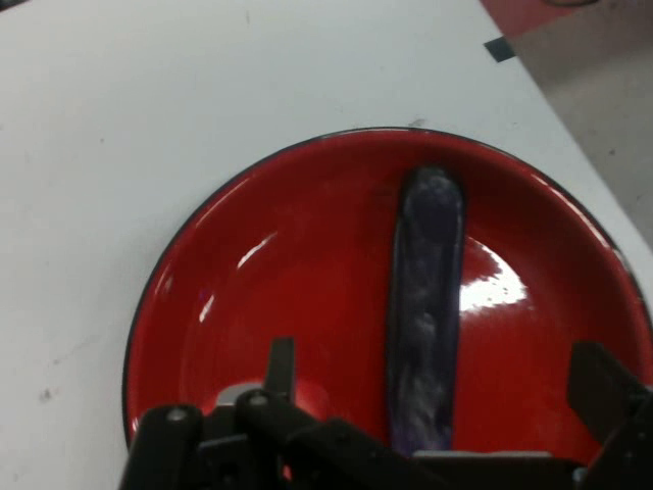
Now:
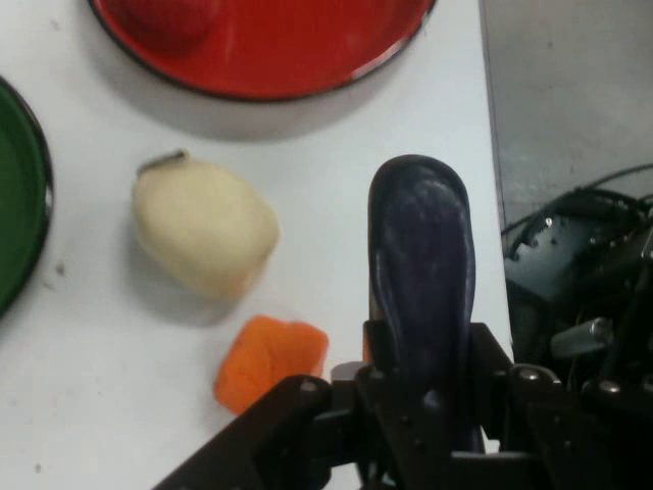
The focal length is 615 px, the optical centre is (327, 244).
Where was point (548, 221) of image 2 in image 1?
out of view
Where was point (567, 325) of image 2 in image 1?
out of view
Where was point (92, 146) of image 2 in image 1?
out of view
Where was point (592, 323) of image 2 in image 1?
out of view
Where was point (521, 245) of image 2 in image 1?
out of view
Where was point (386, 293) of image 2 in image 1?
moved
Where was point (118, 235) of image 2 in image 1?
out of view
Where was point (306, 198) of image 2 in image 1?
out of view
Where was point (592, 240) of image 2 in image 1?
out of view
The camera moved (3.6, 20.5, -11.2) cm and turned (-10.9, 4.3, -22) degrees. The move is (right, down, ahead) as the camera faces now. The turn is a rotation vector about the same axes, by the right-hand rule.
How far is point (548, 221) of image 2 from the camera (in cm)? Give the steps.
Same point in image 1: out of view, so can't triangulate
Estimated depth ≈ 84.7 cm
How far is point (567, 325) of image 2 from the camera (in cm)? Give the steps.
Same point in image 1: out of view, so can't triangulate
Estimated depth ≈ 79.1 cm
